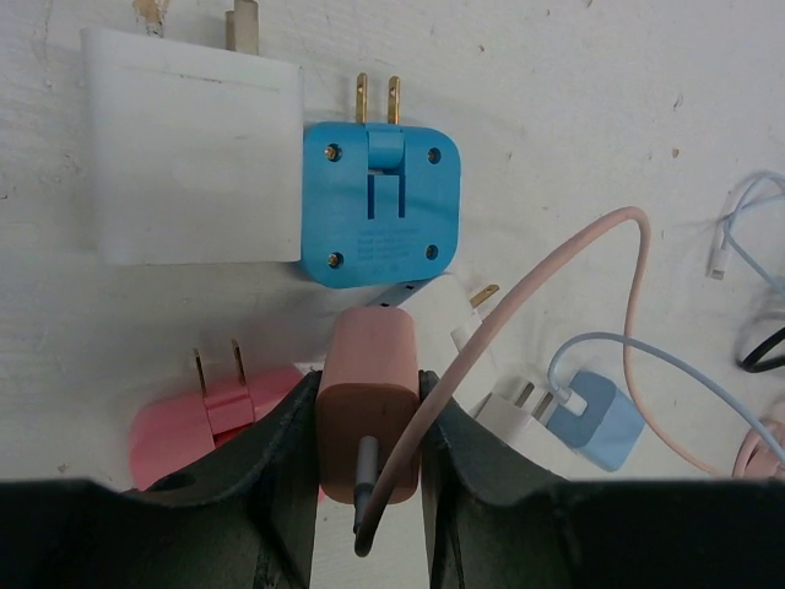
Query: Suppose another picture is butted against this photo's right edge. Is the pink adapter at (176, 430) nearer that shared border than the opposite edge?
Result: No
Query: Compared with the plug at (380, 183), does the pink adapter at (176, 430) have more room between it and the photo's top edge?
Result: Yes
Query: If the plug at (380, 183) and the pink adapter at (176, 430) were packed into a tray keeping their left-to-right order from the photo, which end would the plug at (380, 183) go in, right or left?
Result: Right
